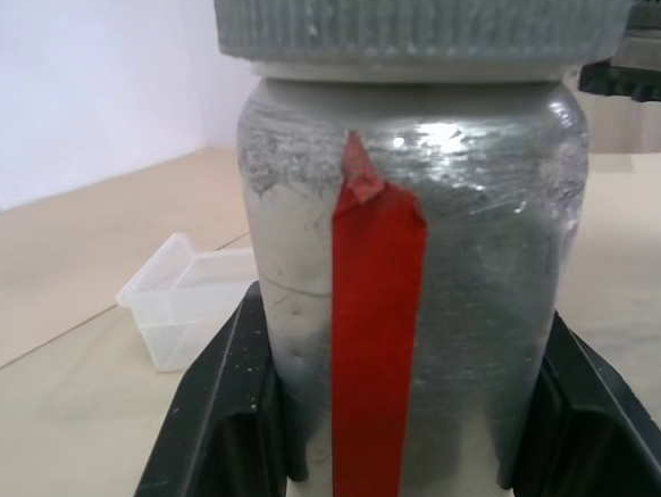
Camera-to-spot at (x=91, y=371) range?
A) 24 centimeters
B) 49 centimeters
A)
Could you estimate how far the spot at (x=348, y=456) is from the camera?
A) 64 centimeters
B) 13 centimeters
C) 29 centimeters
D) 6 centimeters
D)
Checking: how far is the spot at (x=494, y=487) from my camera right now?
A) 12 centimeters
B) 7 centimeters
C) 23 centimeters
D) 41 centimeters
B)
